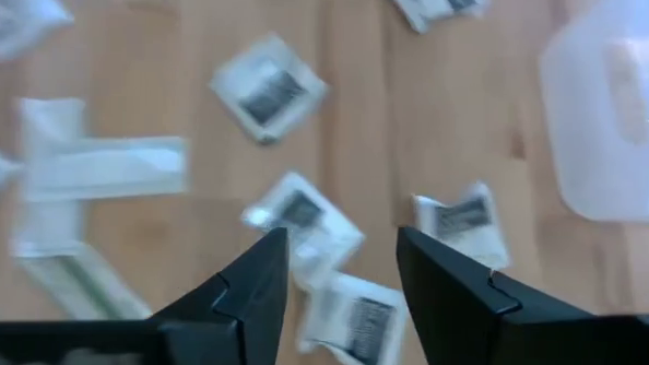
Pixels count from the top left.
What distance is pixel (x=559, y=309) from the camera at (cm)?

6.1 centimeters

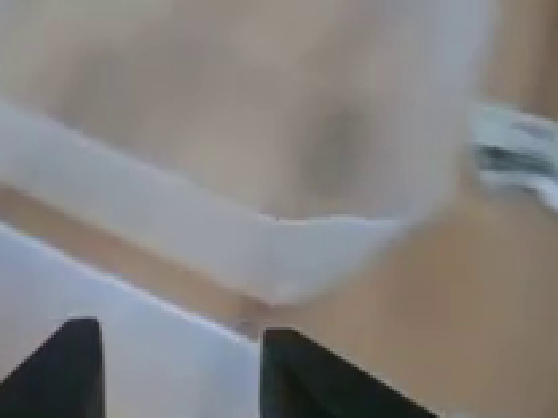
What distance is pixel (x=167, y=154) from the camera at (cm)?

36.2 centimeters

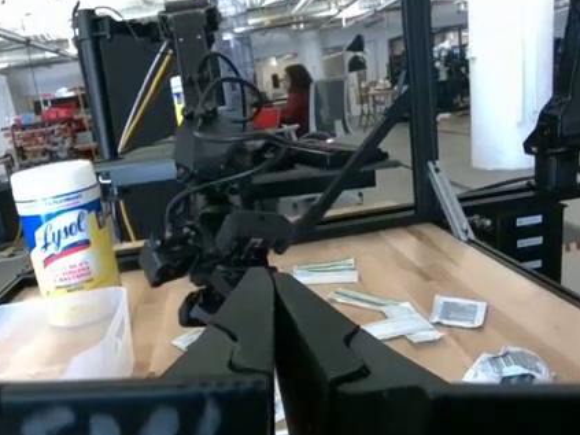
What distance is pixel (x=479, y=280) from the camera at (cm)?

54.5 centimeters

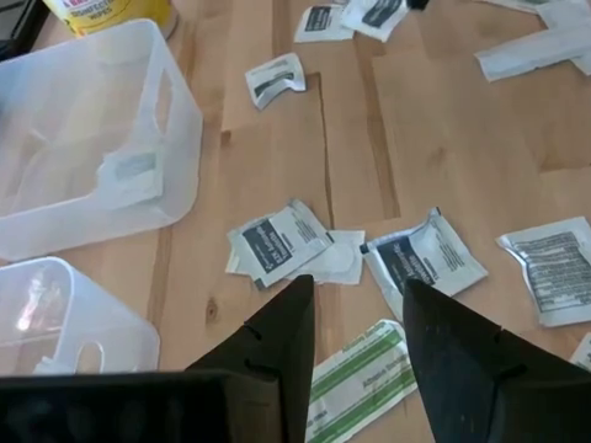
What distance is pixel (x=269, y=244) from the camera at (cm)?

26.7 centimeters

